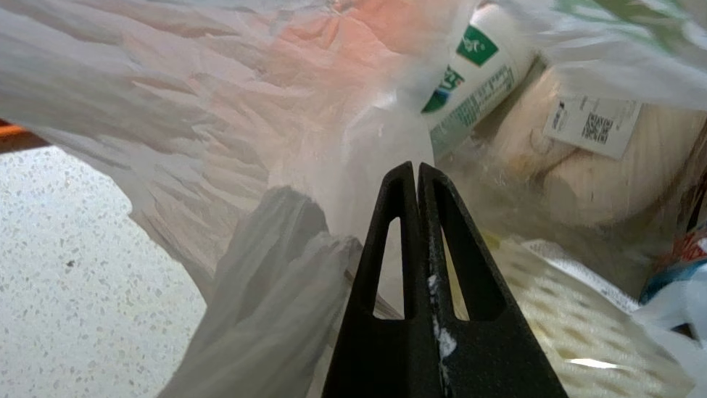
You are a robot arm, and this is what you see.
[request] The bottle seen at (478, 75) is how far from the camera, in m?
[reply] Its depth is about 0.247 m.
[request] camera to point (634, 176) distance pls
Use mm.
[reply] 229 mm, roughly.
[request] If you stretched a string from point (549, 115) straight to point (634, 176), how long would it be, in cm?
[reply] 5.2 cm or so.
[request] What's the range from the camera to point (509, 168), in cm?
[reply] Around 25.2 cm.
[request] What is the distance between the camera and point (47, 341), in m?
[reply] The camera is 0.310 m from point (47, 341).
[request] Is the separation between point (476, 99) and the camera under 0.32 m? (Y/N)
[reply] Y.
